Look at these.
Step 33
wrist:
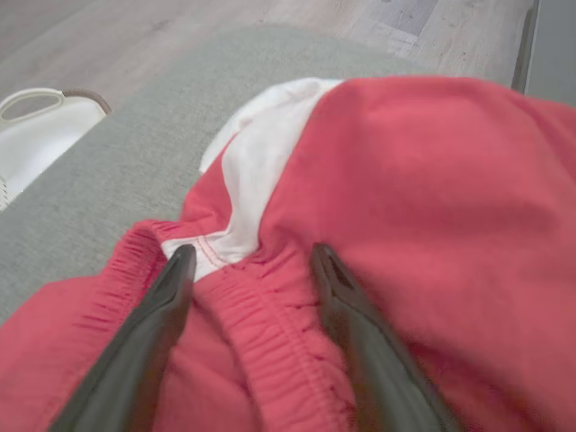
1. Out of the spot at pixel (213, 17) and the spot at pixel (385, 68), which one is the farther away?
spot at pixel (213, 17)
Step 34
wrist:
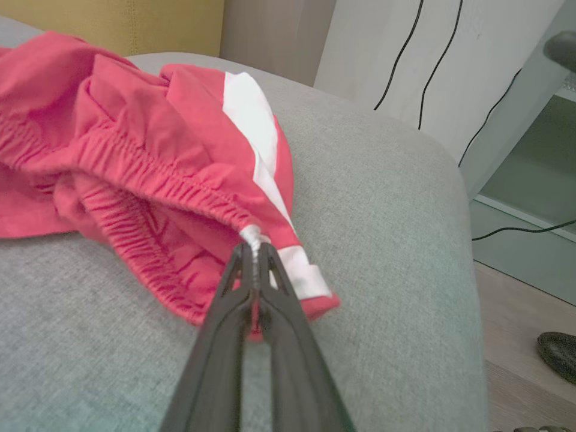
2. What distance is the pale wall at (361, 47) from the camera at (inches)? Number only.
36.4
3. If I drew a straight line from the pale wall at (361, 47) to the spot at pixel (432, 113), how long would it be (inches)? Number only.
11.5
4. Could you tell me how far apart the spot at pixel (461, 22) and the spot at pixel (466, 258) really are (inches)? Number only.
33.5
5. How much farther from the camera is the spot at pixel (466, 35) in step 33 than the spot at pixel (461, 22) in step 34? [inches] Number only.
5.8
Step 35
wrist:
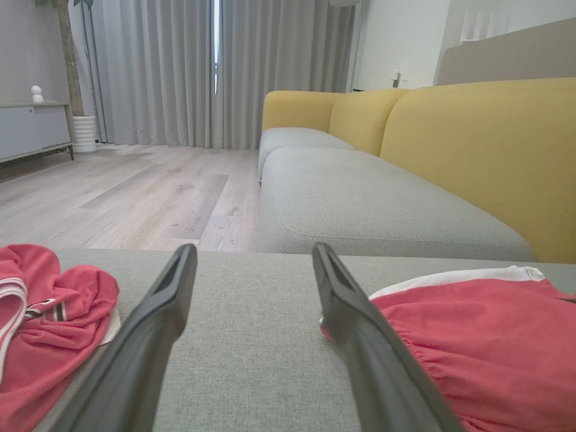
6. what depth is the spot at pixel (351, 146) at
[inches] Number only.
73.4
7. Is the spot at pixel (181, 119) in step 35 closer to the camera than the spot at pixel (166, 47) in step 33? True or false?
False.
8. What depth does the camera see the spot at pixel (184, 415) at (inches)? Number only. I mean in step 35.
7.0
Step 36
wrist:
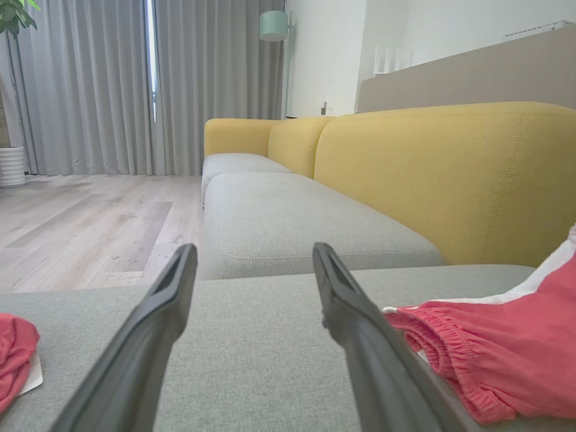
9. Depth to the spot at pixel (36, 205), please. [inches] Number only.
76.3
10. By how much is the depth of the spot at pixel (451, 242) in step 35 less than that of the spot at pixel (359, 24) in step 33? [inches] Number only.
14.1
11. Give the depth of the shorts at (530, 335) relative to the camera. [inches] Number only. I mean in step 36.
9.8
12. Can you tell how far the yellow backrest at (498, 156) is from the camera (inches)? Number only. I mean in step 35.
33.0
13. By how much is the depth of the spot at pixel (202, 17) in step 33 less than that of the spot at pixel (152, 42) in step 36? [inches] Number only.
87.5
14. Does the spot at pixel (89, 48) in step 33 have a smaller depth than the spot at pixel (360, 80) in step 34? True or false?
True.
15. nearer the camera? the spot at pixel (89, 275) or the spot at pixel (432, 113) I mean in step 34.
spot at pixel (89, 275)
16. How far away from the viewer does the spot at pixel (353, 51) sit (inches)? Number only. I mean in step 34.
36.8
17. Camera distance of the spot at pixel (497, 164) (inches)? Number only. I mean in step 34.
27.2
